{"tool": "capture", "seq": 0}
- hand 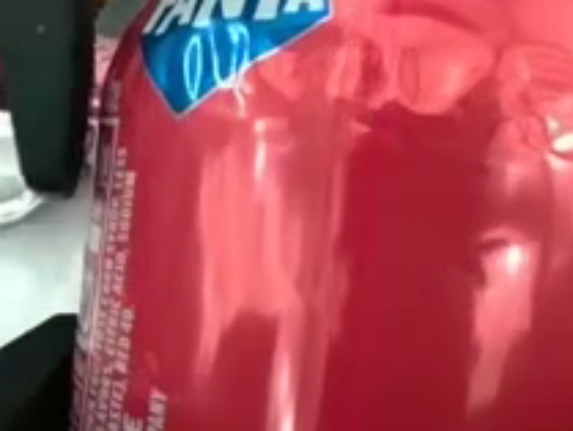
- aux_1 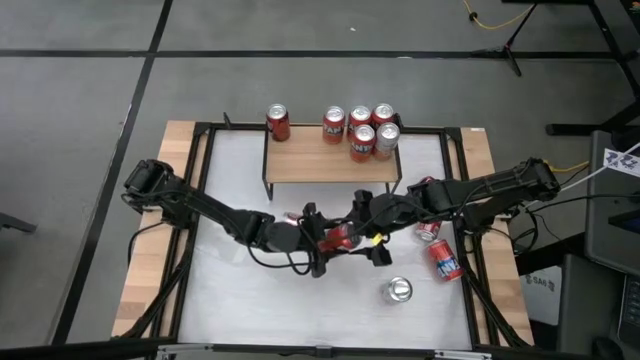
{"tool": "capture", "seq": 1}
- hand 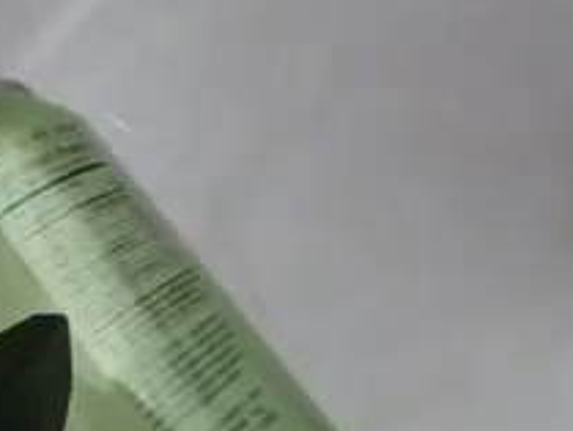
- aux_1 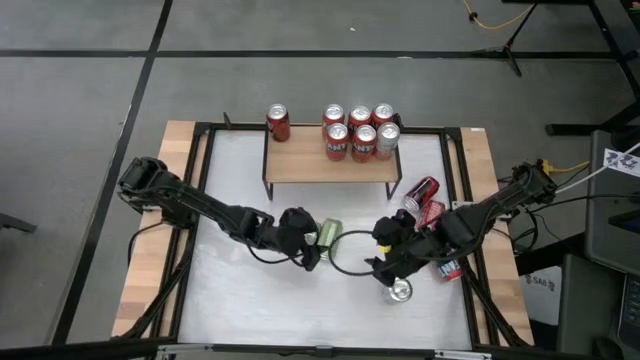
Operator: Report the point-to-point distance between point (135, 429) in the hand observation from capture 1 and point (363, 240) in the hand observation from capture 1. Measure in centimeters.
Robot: About 13.7 cm, straight-line.
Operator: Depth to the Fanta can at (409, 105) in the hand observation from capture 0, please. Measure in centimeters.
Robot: 6.7 cm.
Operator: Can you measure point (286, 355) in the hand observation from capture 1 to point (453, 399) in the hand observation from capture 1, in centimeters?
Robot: Straight line: 5.8 cm.
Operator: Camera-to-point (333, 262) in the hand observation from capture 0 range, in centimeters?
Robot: Estimated at 6.8 cm.
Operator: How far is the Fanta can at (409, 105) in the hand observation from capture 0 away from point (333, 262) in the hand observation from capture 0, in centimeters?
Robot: I'd say 1.3 cm.
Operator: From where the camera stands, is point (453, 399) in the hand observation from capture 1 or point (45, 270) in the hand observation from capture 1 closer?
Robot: point (45, 270) in the hand observation from capture 1
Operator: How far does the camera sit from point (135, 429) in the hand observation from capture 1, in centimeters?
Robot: The camera is 17.3 cm from point (135, 429) in the hand observation from capture 1.
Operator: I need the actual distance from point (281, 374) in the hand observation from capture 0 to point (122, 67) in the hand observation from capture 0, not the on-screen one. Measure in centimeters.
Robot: Roughly 3.4 cm in a straight line.
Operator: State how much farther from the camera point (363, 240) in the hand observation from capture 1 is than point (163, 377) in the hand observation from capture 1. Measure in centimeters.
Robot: My estimate is 11.6 cm.
